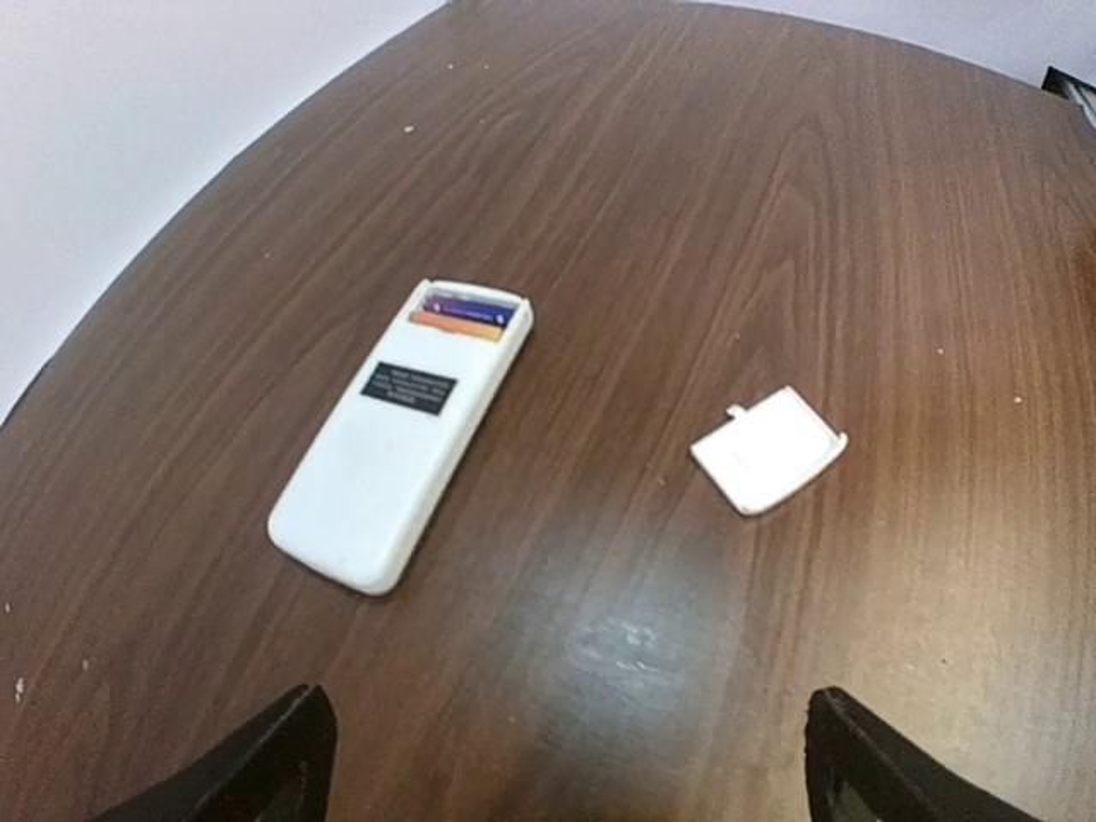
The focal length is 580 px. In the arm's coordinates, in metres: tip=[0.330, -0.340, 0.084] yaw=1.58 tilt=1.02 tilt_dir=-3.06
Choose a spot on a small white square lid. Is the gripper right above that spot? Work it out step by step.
Small white square lid: pixel (774, 446)
Going straight down, the gripper lands at: (599, 743)
Gap right in the picture ≈ 0.066 m
Gap up in the picture ≈ 0.097 m
Picture right, in the arm's axes = (cos(yaw), sin(yaw)) = (cos(1.58), sin(1.58)) = (-0.009, 1.000)
Picture up, in the arm's axes = (-sin(yaw), cos(yaw)) = (-1.000, -0.009)
Move = gap right × picture right + gap up × picture up = 0.066 × (-0.009, 1.000) + 0.097 × (-1.000, -0.009) = (-0.098, 0.065) m
New position = tip + move = (0.330, -0.340) + (-0.098, 0.065) = (0.232, -0.275) m
Length of the move = √((-0.098)² + 0.065²) = 0.118 m
Lined up (within 0.02 m)? 0.118 ≥ 0.02, so no
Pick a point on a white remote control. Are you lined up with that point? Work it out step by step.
White remote control: pixel (351, 512)
Going straight down, the gripper lands at: (599, 743)
Gap right in the picture ≈ -0.081 m
Gap up in the picture ≈ 0.072 m
Picture right, in the arm's axes = (cos(yaw), sin(yaw)) = (cos(1.58), sin(1.58)) = (-0.009, 1.000)
Picture up, in the arm's axes = (-sin(yaw), cos(yaw)) = (-1.000, -0.009)
Move = gap right × picture right + gap up × picture up = -0.081 × (-0.009, 1.000) + 0.072 × (-1.000, -0.009) = (-0.071, -0.082) m
New position = tip + move = (0.330, -0.340) + (-0.071, -0.082) = (0.259, -0.422) m
Length of the move = √((-0.071)² + (-0.082)²) = 0.108 m
Lined up (within 0.02 m)? 0.108 ≥ 0.02, so no
